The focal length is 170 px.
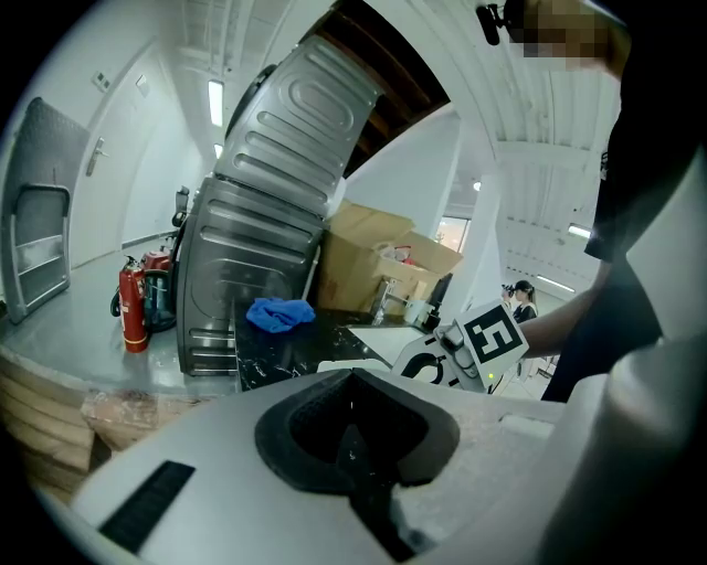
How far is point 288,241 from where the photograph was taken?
2.093 ft

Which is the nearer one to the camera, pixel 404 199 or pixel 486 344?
pixel 486 344

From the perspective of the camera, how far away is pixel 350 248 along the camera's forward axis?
67.7 cm

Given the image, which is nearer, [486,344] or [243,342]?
[486,344]

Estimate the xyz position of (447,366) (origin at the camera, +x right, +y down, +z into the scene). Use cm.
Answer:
(12.7, 11.1, 19.2)

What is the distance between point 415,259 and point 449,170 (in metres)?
0.84

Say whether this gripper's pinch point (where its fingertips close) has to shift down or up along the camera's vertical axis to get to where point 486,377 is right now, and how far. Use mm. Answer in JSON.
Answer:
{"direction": "down", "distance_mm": 50}

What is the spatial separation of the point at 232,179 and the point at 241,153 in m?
0.09

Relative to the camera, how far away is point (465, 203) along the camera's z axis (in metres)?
3.84

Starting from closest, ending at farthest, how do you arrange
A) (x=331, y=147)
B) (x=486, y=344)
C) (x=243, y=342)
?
(x=486, y=344)
(x=243, y=342)
(x=331, y=147)

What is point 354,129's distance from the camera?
0.61 metres

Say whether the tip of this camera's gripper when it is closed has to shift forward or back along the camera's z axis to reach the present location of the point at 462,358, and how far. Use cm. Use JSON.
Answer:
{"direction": "forward", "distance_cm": 6.7}

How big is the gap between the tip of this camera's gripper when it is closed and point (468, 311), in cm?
15.7

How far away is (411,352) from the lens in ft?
0.75

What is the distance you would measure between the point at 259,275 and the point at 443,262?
1.02 meters

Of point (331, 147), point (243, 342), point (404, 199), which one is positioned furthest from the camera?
point (404, 199)

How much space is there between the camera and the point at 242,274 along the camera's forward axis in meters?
0.57

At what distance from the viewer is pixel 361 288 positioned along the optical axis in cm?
66.8

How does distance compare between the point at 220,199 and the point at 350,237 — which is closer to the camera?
the point at 220,199

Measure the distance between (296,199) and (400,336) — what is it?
642 millimetres

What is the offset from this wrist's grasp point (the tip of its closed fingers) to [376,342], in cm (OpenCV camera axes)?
(5.5, 10.8, 32.9)

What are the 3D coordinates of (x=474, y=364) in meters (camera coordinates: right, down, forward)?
(0.148, 0.099, 0.166)

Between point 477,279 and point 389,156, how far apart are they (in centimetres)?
172.0

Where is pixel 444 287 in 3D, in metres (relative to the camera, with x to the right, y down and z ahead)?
(1.083, 0.043, 1.830)

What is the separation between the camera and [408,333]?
61.4cm

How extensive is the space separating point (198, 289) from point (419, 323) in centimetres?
96.4

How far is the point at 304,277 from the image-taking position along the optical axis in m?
0.74
